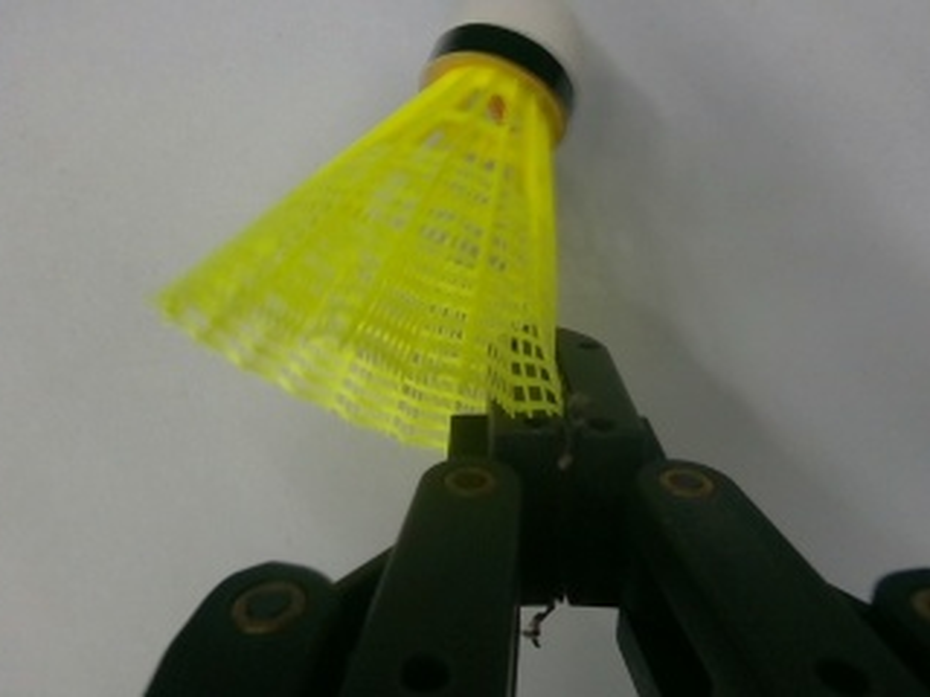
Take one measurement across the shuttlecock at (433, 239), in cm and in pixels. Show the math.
True size ≈ 4.1 cm
Opposite edges: (351, 150), (556, 372)
Size in the image = √((556 - 351)² + (372 - 150)²) = 302 px
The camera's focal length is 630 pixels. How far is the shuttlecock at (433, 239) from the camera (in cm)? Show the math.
Depth = focal length · true size / size in the image = 630 · 4.1 / 302 = 8.6 cm
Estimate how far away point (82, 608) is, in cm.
14.6
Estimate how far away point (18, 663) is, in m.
0.15
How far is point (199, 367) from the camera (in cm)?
14.5
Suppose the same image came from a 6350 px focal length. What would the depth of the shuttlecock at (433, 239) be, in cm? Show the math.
Depth = focal length · true size / size in the image = 6350 · 4.1 / 302 = 86.2 cm
